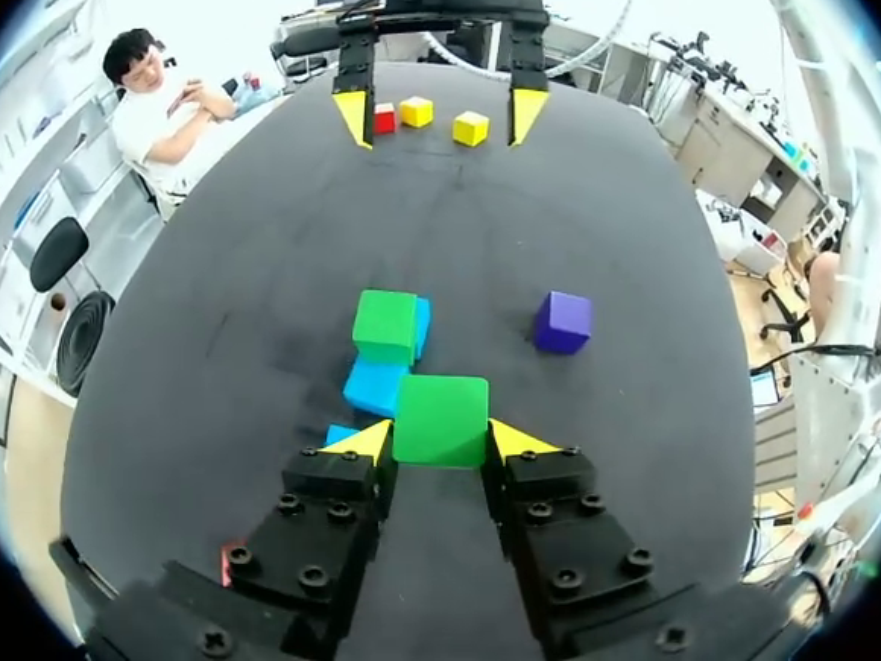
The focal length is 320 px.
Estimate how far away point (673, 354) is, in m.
0.219
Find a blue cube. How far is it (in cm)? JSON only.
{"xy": [371, 391], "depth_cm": 17.3}
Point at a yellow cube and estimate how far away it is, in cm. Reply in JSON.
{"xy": [473, 125], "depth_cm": 32.8}
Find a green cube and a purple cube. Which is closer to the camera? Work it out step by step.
Green cube: pixel (442, 411), depth ≈ 10.6 cm
Purple cube: pixel (564, 319), depth ≈ 20.0 cm
Depths: 10.6 < 20.0
Closer: green cube
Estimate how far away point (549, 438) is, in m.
0.189
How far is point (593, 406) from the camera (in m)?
0.200
